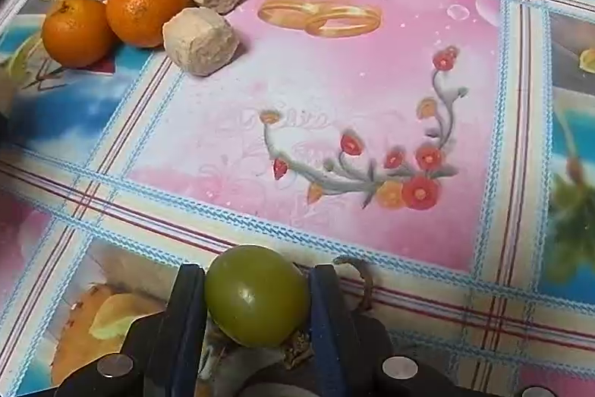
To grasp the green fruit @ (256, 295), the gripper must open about 2.6 cm.
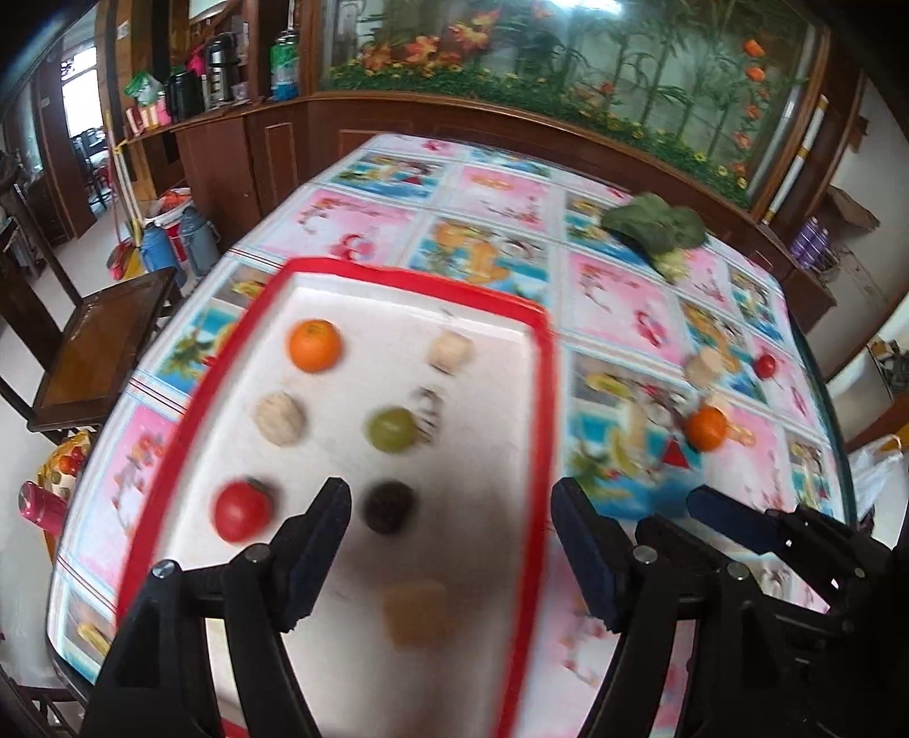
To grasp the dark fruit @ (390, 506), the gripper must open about 2.3 cm.
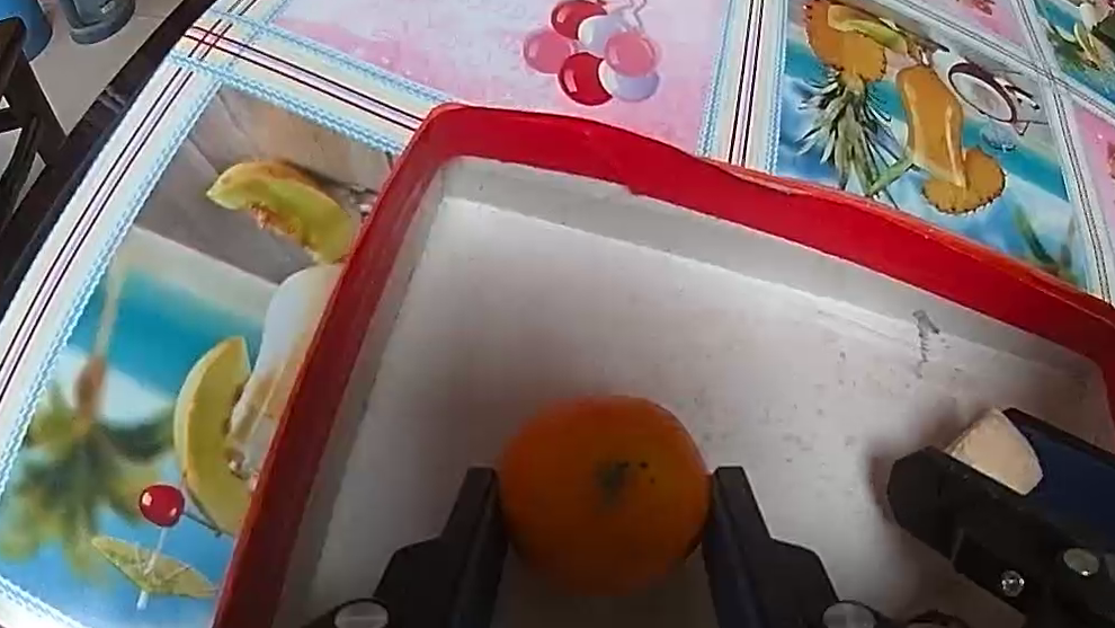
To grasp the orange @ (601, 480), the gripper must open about 3.3 cm.
